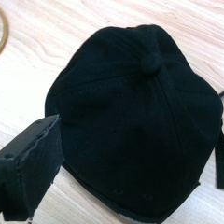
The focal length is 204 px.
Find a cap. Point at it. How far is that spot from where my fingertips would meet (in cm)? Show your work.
Where the fingertips would meet: at (142, 123), depth ~ 11.2 cm
Cap: at (134, 107), depth ~ 15.1 cm
Forward = object depth - fingertip depth = 15.1 - 11.2 = 3.9 cm
Right of the fingertips ~ -0.3 cm
Down from the fingertips ~ -0.9 cm
Total distance = sqrt(forward**2 + right**2 + down**2) = sqrt(3.9**2 + (-0.3)**2 + (-0.9)**2) = 4.0 cm
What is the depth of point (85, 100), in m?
0.167
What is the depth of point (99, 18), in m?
0.303
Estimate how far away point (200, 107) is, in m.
0.162
